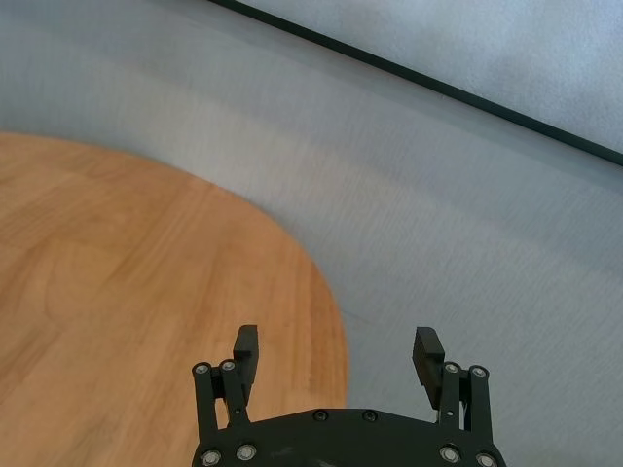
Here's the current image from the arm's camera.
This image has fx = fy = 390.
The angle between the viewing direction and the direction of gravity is 63°.
